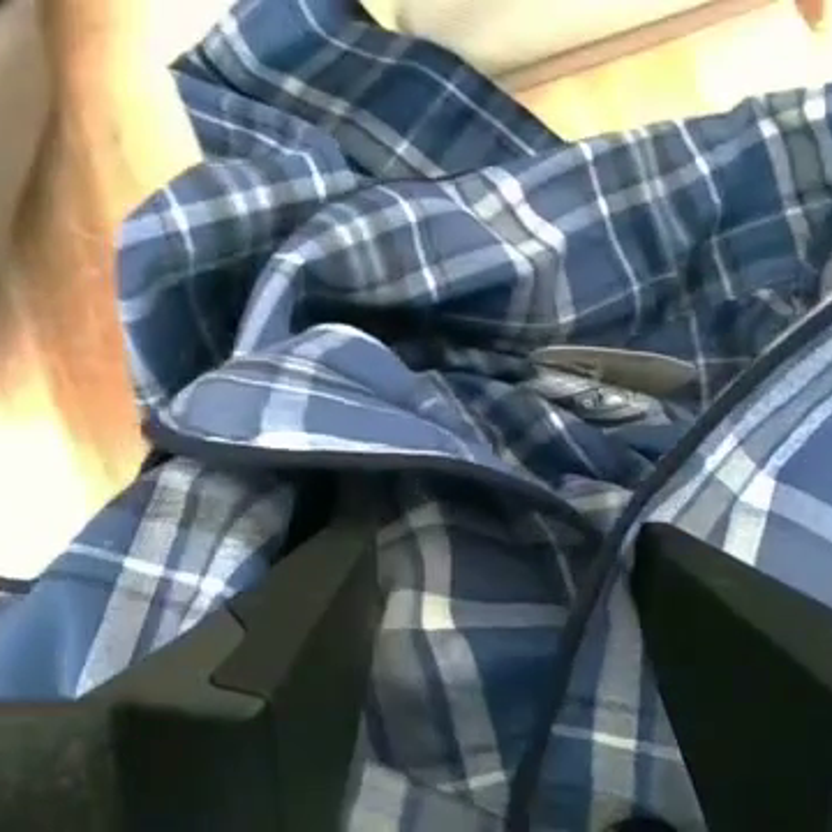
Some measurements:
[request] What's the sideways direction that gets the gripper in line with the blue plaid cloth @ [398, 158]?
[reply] Left
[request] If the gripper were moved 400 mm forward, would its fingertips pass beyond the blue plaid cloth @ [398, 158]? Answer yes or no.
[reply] Yes
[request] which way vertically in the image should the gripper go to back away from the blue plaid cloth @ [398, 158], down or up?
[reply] Down
